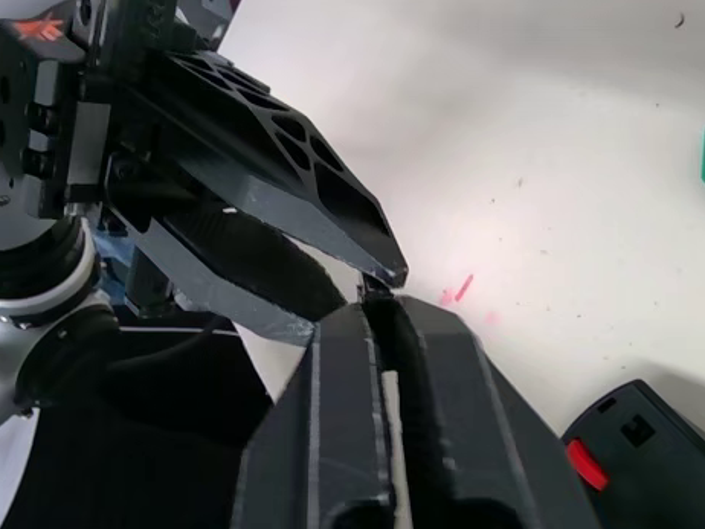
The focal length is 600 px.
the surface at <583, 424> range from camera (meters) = 0.193
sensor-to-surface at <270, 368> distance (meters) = 0.369
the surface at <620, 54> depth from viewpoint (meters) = 0.252
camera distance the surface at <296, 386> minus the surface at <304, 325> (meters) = -0.044
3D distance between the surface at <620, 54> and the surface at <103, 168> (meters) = 0.215
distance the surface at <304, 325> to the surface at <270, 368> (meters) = 0.263
